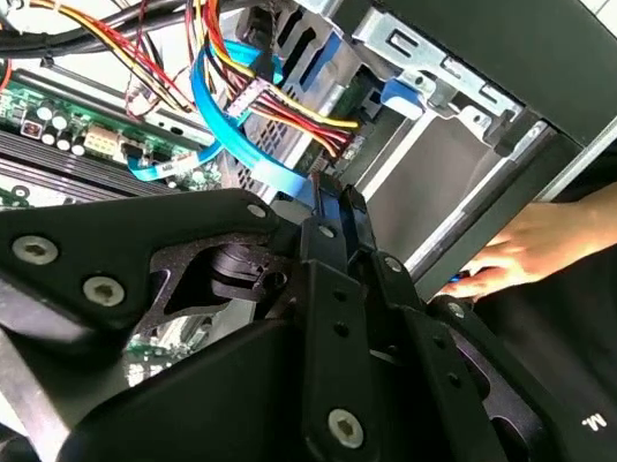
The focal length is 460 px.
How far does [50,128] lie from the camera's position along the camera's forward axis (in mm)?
291

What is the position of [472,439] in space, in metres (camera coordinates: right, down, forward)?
(0.026, 0.034, 0.073)

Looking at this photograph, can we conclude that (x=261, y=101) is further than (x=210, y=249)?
Yes

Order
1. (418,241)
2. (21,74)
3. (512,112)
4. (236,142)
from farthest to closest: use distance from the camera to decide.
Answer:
(21,74) > (418,241) > (512,112) > (236,142)

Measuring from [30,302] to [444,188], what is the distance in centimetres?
22.3

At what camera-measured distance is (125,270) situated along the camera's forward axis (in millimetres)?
75

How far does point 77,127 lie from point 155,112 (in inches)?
2.00

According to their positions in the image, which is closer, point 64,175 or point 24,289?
point 24,289

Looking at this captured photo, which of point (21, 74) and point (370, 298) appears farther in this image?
point (21, 74)

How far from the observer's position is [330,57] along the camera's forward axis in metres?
0.203

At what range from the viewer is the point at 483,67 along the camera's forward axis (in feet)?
0.536

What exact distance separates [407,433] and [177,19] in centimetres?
21.7

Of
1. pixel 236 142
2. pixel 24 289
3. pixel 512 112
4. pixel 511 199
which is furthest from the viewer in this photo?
pixel 511 199

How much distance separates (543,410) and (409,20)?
0.118m

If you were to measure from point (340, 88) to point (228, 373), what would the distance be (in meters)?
0.139

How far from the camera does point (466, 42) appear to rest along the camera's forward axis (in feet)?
0.509

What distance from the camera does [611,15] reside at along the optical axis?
0.363 meters

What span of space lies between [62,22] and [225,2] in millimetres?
111

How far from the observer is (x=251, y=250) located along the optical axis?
10.9 centimetres

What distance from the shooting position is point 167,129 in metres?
0.327

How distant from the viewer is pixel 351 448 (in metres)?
0.062

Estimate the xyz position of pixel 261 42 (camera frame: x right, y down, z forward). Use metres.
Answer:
(-0.027, -0.108, 0.261)

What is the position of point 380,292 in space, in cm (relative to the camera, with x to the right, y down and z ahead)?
(1.8, 1.5, 11.5)
